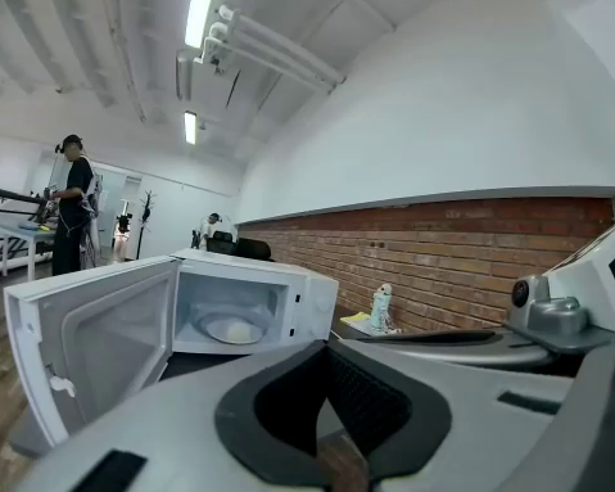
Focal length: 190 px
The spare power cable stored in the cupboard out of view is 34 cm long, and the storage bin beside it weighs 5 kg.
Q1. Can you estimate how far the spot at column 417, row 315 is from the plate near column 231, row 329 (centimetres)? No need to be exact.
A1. 83

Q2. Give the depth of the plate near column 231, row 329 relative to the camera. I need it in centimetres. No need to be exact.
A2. 50

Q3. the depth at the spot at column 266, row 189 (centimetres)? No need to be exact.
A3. 282

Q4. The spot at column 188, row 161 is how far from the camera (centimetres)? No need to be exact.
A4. 403

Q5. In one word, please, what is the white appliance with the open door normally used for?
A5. Heating

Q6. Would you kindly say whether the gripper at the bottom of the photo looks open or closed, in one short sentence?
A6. The gripper looks open.

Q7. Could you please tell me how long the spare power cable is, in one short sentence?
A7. The spare power cable is 34 cm long.

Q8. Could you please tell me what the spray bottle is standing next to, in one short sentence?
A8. The spray bottle is next to the brick wall.

